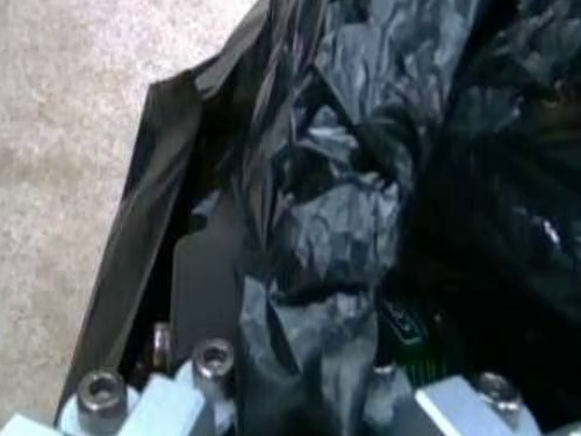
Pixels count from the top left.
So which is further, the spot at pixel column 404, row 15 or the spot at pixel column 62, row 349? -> Looking at the spot at pixel column 404, row 15 and the spot at pixel column 62, row 349, the one further back is the spot at pixel column 62, row 349.
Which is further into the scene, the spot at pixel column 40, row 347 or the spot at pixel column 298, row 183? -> For the spot at pixel column 40, row 347 versus the spot at pixel column 298, row 183, the deeper object is the spot at pixel column 40, row 347.
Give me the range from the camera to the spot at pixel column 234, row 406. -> The estimated depth of the spot at pixel column 234, row 406 from the camera is 3.8 inches.
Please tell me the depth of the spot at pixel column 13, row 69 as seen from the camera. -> The spot at pixel column 13, row 69 appears at a camera distance of 18.5 inches.
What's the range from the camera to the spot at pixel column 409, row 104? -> The spot at pixel column 409, row 104 lies at roughly 4.0 inches from the camera.
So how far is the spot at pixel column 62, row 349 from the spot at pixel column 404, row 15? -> A string stretched from the spot at pixel column 62, row 349 to the spot at pixel column 404, row 15 would measure 14.0 inches.
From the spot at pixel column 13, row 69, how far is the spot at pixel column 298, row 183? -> Between the spot at pixel column 13, row 69 and the spot at pixel column 298, row 183, the distance is 17.8 inches.
